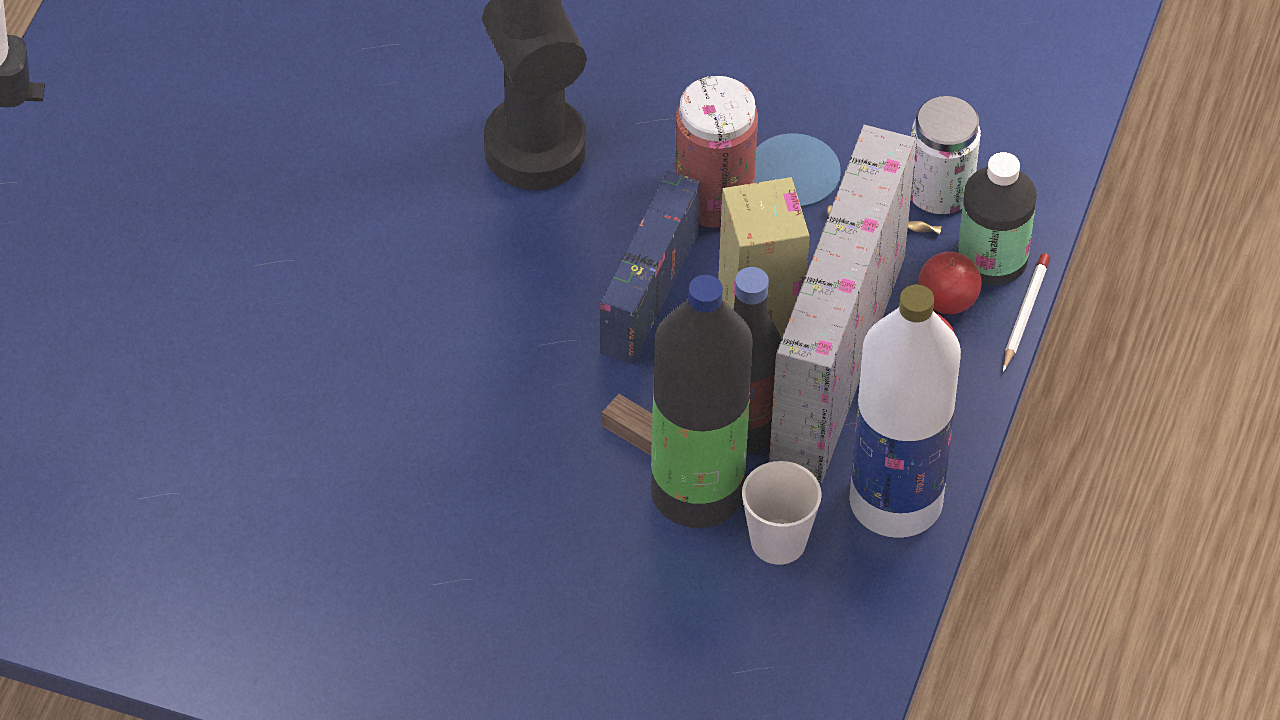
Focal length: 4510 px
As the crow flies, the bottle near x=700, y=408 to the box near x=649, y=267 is 0.27 m.
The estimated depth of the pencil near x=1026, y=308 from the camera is 4.35 m.
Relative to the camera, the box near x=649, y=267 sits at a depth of 4.28 m.
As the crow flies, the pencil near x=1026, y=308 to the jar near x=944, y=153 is 0.17 m.
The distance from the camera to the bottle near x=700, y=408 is 4.05 m.
